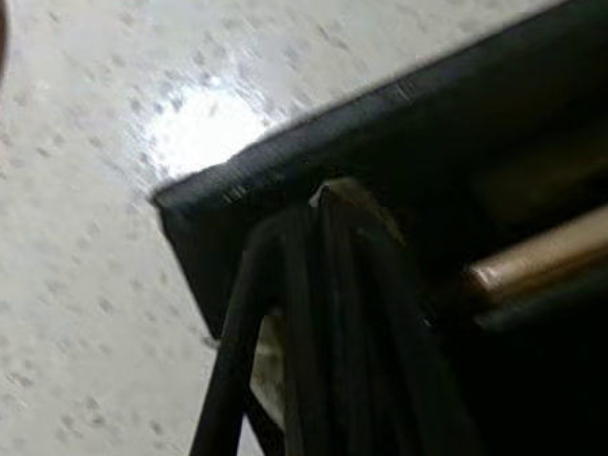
How far away does the tea bag at (347, 190) sit from the point where this was shot?
(A) 219 millimetres
(B) 127 millimetres
B
How far away does the spot at pixel (69, 449) sit from the point where this was shot?
(A) 225 millimetres
(B) 126 millimetres
A
How far away does the spot at pixel (18, 357) sit from the point where this was shot?
(A) 229 millimetres
(B) 494 millimetres
(C) 1065 millimetres
(D) 106 millimetres
A
